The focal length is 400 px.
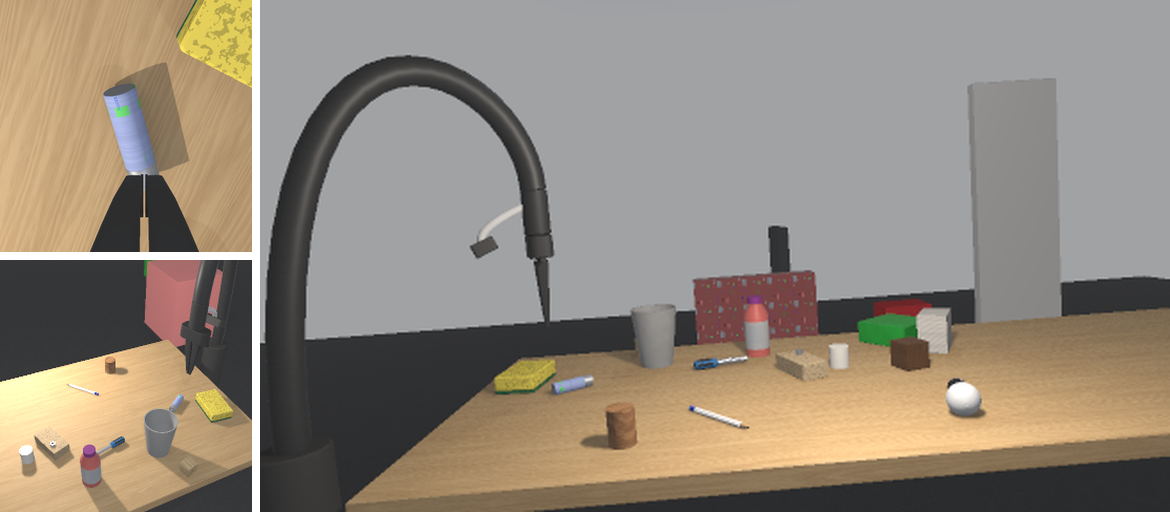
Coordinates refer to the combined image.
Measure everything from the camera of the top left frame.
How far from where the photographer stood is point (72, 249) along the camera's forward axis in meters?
0.318

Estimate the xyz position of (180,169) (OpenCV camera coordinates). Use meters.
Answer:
(0.039, 0.031, 0.285)

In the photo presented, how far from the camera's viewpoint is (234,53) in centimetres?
21.8

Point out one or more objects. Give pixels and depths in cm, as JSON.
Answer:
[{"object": "battery", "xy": [130, 130], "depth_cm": 25.1}]

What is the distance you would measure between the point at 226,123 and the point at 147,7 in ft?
0.306

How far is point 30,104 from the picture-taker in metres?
0.270

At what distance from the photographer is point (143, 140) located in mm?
257

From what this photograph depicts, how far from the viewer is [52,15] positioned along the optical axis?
246 mm

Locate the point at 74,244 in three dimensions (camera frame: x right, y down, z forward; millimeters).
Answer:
(-40, 93, 316)

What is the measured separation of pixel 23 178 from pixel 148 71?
0.121m

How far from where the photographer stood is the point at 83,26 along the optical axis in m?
0.247

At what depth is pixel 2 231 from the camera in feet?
1.030

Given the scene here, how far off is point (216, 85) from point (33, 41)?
12.0 cm

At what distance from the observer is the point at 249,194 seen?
11.43 inches
